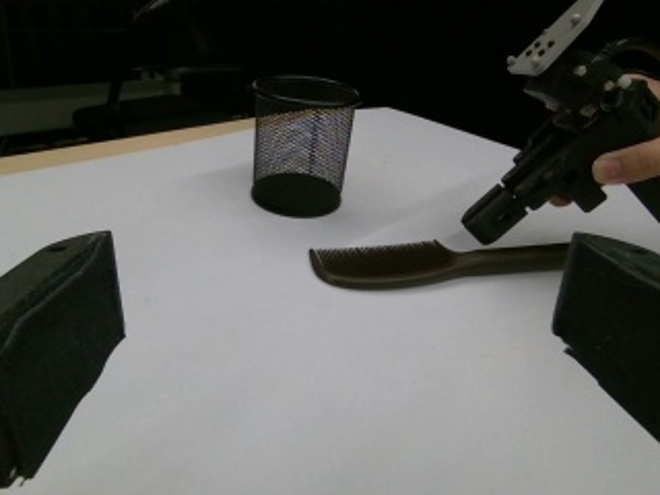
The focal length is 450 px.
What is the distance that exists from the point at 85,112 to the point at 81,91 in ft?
1.429

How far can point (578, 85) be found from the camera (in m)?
0.280

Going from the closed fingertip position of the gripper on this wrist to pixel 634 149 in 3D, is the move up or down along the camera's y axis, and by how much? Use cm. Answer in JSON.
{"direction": "up", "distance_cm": 6.2}

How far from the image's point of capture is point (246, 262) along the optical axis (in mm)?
317

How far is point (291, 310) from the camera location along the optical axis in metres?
0.280

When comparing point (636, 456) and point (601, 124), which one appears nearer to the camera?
point (636, 456)

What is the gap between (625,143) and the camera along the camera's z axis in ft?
0.945

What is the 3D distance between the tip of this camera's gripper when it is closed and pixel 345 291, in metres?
0.194

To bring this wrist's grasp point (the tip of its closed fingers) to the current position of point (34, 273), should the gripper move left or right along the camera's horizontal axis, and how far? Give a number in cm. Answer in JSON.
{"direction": "left", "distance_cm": 5.2}

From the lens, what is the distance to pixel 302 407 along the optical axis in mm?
218

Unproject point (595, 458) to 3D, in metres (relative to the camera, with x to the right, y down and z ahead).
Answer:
(0.126, 0.101, 0.217)

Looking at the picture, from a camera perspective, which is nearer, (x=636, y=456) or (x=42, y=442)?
(x=42, y=442)

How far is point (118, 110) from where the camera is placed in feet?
3.386

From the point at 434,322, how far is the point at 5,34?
1895mm

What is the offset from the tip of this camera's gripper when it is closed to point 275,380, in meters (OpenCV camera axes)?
(-0.033, 0.067, 0.118)

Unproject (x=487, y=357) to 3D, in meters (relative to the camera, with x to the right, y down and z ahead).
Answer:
(0.092, 0.065, 0.267)

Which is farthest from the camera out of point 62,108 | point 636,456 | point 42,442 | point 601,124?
point 62,108

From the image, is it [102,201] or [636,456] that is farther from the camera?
[102,201]

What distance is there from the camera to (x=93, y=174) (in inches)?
16.01

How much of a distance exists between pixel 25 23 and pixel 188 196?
1675mm

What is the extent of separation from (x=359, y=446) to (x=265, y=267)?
5.78 inches

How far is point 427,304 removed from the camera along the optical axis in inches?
12.00

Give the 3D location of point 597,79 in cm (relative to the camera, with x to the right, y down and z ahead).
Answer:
(15.9, -10.0, 27.4)

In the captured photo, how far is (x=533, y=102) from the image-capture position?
4.110 ft

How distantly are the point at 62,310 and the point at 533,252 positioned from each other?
36.0cm

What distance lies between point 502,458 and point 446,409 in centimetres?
3.3

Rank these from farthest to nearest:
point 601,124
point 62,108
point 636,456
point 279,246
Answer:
point 62,108, point 279,246, point 601,124, point 636,456
